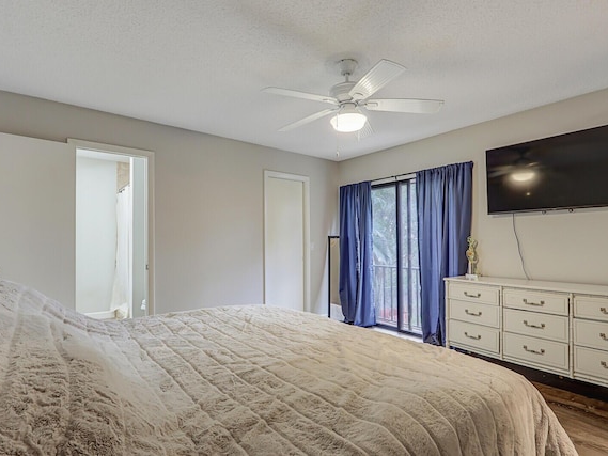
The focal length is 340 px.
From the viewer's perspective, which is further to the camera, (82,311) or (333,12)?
(82,311)

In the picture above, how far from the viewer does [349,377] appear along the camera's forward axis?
50.8 inches

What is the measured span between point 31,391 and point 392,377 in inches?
43.2

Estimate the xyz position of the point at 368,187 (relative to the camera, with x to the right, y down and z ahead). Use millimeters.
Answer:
(934, -591, 5001)

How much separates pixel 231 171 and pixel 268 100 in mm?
1428

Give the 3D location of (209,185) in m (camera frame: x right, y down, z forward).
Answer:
(-1.13, -0.51, 4.11)

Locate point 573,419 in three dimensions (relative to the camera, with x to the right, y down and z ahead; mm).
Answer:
(1918, 1362, 2452)

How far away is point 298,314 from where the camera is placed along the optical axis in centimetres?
238

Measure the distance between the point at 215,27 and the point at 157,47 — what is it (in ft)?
1.55

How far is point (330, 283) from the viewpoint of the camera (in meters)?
5.37

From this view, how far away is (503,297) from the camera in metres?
3.14

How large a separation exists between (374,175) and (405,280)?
155 cm

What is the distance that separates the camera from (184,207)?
388 centimetres

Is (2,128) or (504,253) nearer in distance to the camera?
(2,128)

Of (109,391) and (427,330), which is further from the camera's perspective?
(427,330)

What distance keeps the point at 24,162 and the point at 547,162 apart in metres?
4.58

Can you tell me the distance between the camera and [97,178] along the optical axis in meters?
5.14

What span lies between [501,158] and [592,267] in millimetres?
1268

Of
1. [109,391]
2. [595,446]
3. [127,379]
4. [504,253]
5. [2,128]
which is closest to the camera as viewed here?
[109,391]

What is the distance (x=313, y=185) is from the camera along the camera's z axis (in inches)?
207

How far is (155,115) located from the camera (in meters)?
3.47

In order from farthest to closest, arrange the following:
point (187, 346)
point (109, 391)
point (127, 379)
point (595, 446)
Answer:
point (595, 446)
point (187, 346)
point (127, 379)
point (109, 391)

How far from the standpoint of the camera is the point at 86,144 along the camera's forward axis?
3237 millimetres
